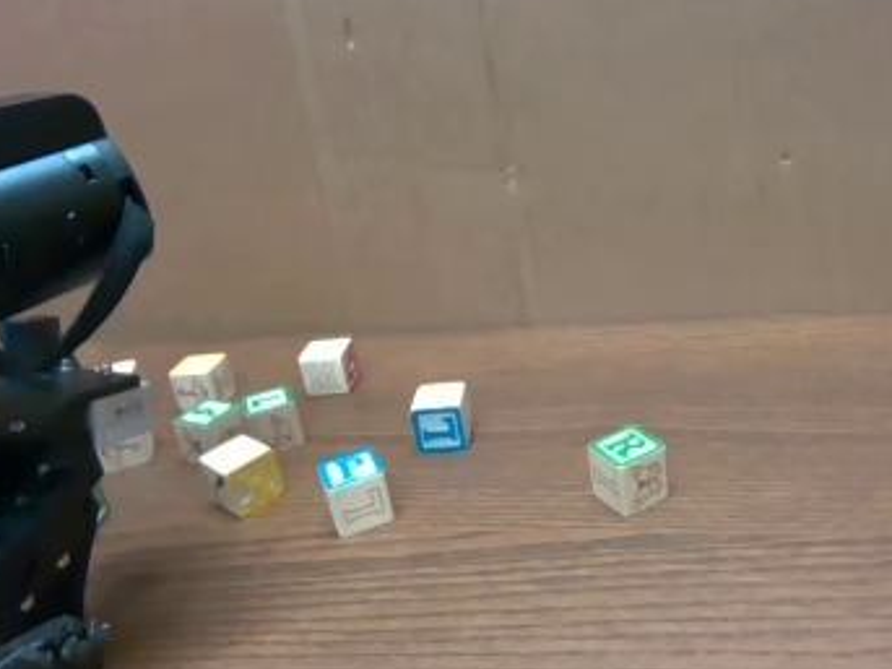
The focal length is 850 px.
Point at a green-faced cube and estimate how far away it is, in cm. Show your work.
Pixel: (628, 454)
Edge pixels: (612, 432), (647, 508)
Size in the image = √((647 - 612)² + (508 - 432)²) = 84 px
True size ≈ 4.2 cm
Distance = focal length · true size / size in the image = 850 · 4.2 / 84 = 42.5 cm
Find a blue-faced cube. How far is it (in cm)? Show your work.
Pixel: (443, 423)
Edge pixels: (442, 383), (442, 451)
Size in the image = 451 - 383 = 68 px
True size ≈ 4.0 cm
Distance = focal length · true size / size in the image = 850 · 4.0 / 68 = 50.0 cm
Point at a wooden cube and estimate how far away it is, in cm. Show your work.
Pixel: (240, 464)
Edge pixels: (227, 441), (261, 511)
Size in the image = √((261 - 227)² + (511 - 441)²) = 78 px
True size ≈ 4.3 cm
Distance = focal length · true size / size in the image = 850 · 4.3 / 78 = 46.9 cm
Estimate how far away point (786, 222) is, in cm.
58.4
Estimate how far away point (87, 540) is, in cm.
34.4
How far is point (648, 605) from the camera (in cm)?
36.5
